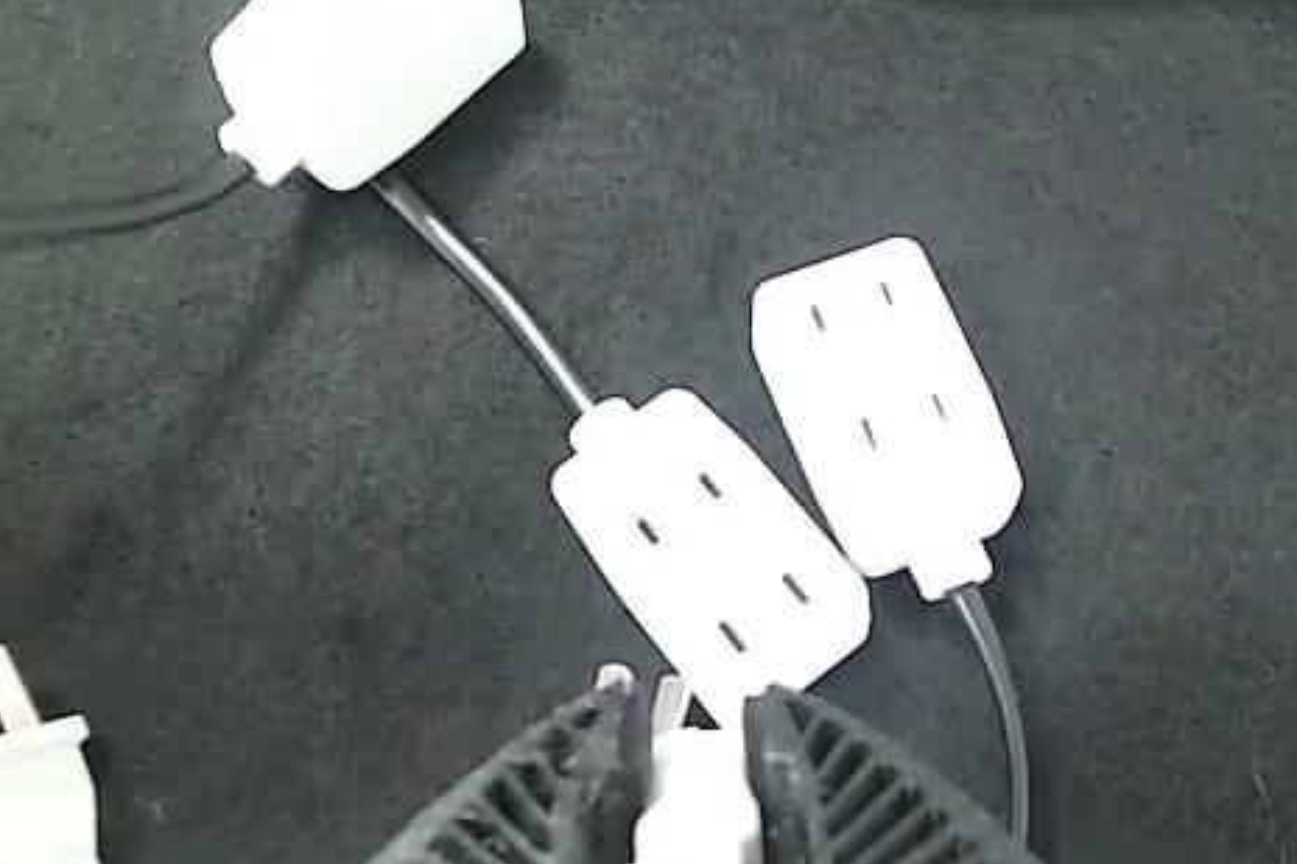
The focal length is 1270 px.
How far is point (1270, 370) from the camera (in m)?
0.214
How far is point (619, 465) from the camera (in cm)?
19.2
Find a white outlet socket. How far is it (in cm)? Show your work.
Location: (708, 560)
Endpoints: (623, 607), (780, 484)
Span in pixels = sqrt((780 - 623)^2 + (607 - 484)^2) = 199 px
Actual span: about 3.0 cm
Distance = focal length * actual span / span in pixels = 1270 * 3.0 / 199 = 19.1 cm
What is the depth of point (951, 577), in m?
0.195
